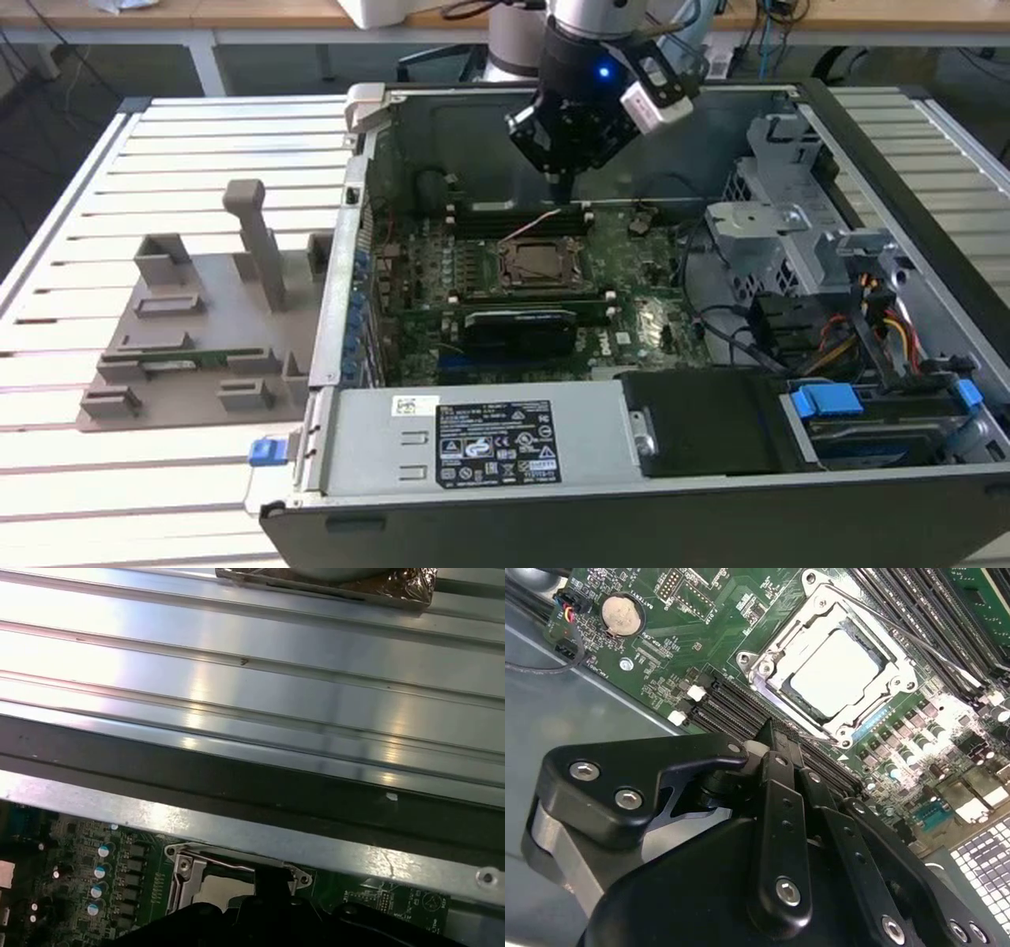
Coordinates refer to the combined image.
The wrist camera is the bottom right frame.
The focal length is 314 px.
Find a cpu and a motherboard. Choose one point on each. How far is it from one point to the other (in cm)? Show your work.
Cpu: pixel (840, 671), depth: about 18.8 cm
Motherboard: pixel (701, 616), depth: about 17.5 cm
Offset in the image plane: about 8.6 cm
Depth offset = 18.8 - 17.5 = 1.3 cm
Straight-line distance = sqrt(offset in the image plane^2 + depth offset^2) = sqrt(8.6^2 + 1.3^2) = 8.7 cm
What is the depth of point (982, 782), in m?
0.233
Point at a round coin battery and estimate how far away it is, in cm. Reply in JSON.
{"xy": [623, 612], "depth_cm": 16.6}
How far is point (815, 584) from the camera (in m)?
0.169
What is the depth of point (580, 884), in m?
0.069
